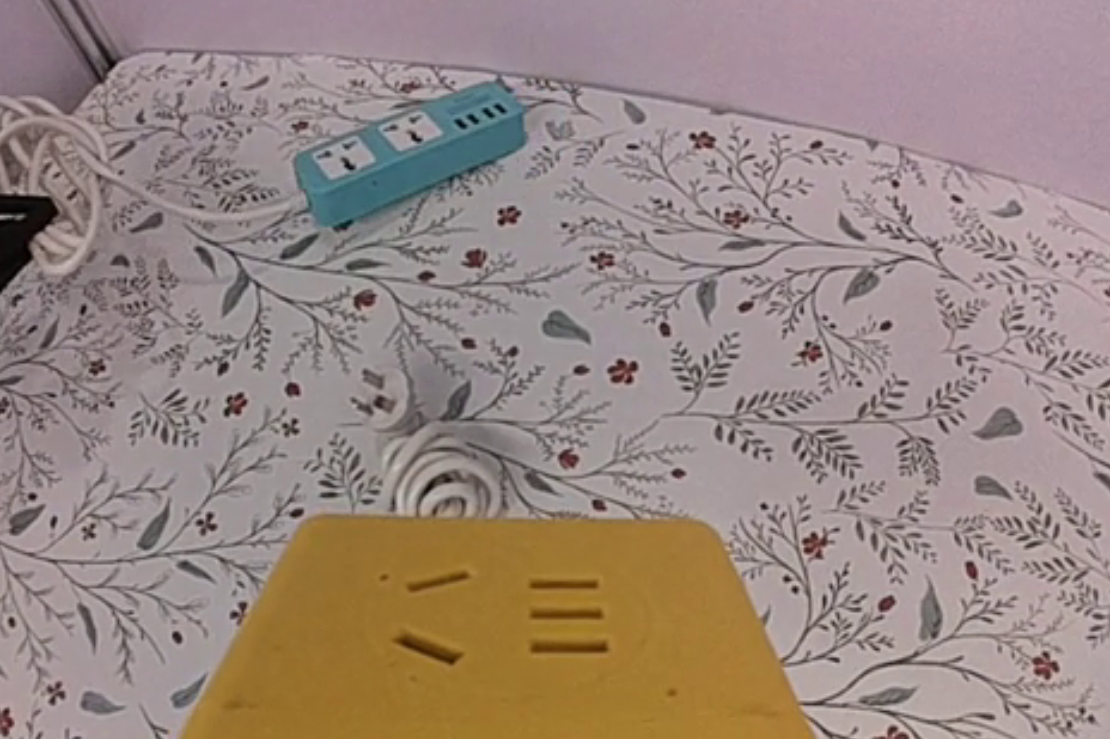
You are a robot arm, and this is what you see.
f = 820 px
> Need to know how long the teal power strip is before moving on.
It's about 15.9 cm long.
